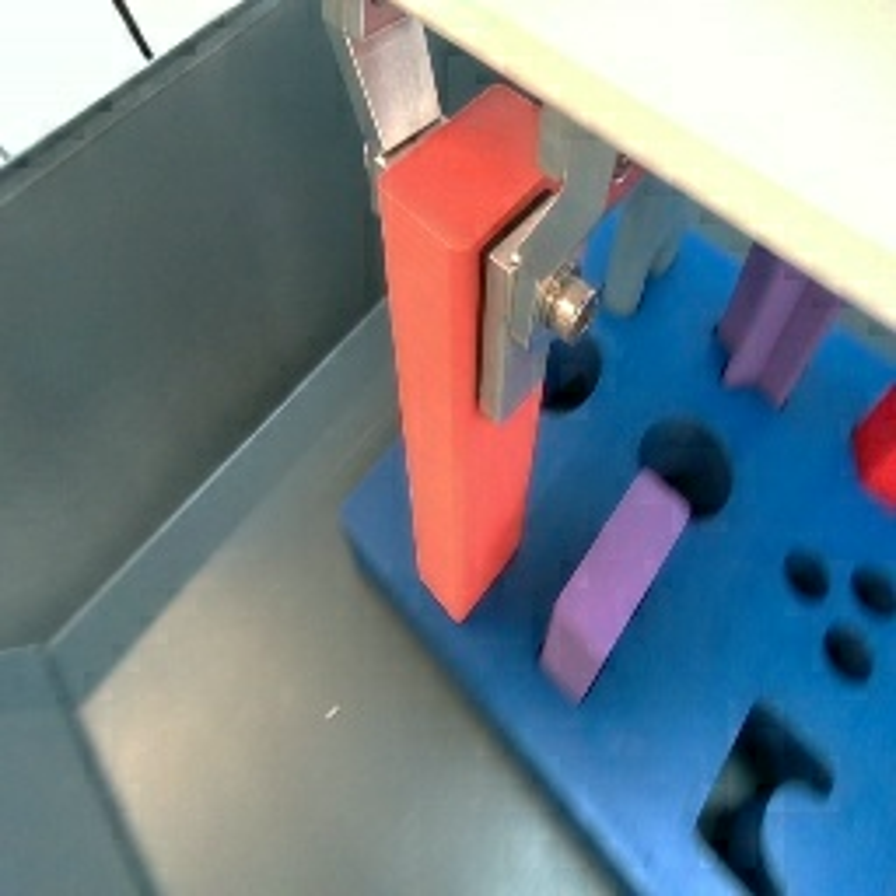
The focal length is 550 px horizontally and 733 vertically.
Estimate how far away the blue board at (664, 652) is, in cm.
22.5
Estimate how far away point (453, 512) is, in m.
0.170
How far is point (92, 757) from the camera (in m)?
0.265
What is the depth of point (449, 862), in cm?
23.8
